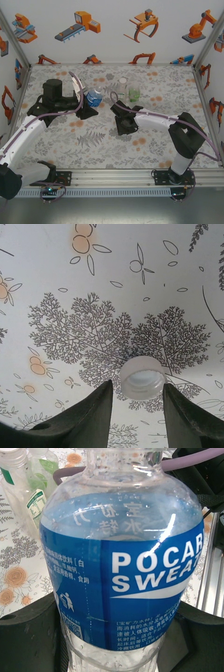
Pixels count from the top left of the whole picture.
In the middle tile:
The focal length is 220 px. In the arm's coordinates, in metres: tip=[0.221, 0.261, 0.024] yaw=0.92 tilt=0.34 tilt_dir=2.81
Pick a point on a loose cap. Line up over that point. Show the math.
Loose cap: at (143, 376)
Spot straight below the gripper: (138, 380)
Gap right in the picture ≈ 0.003 m
Gap up in the picture ≈ 0.002 m
Picture right, in the arm's axes = (cos(yaw), sin(yaw)) = (cos(0.92), sin(0.92)) = (0.606, 0.796)
Picture up, in the arm's axes = (-sin(yaw), cos(yaw)) = (-0.796, 0.606)
Move = gap right * picture right + gap up * picture up = 0.003 * (0.606, 0.796) + 0.002 * (-0.796, 0.606) = (0.000, 0.004) m
New position = tip + move = (0.221, 0.261) + (0.000, 0.004) = (0.221, 0.265) m
Distance to move = sqrt(0.000^2 + 0.004^2) = 0.004 m
Lined up before the move (within 0.02 m)? 0.004 < 0.02, so yes
